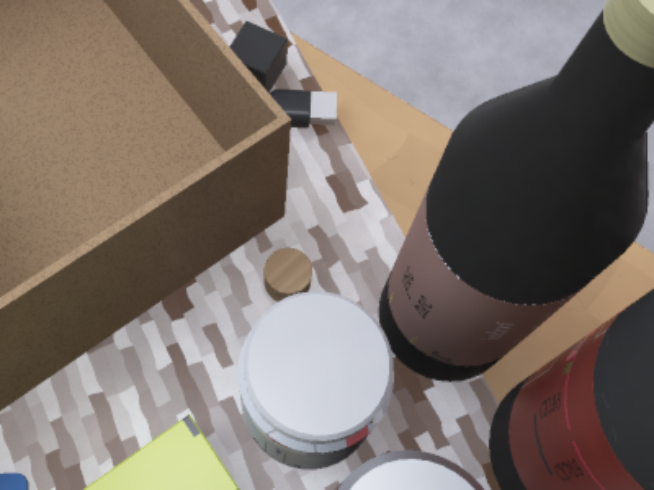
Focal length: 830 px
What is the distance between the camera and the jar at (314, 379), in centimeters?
37.1cm
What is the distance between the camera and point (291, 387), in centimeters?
36.9cm
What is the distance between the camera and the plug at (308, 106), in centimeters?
51.1cm
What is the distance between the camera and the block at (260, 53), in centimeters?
50.8cm
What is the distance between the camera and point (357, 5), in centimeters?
131.3cm
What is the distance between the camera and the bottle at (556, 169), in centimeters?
26.9cm
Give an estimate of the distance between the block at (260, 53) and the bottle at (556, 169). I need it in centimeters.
28.1cm
